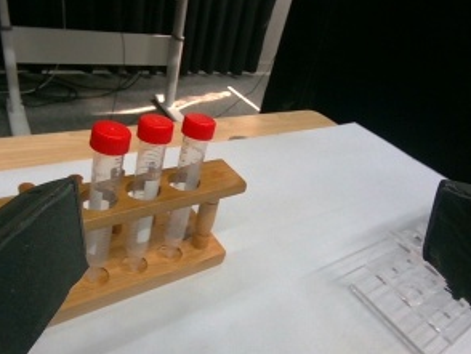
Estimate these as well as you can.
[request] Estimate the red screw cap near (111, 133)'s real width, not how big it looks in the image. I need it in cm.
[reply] about 1.9 centimeters
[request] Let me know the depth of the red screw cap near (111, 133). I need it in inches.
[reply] about 7.2 inches
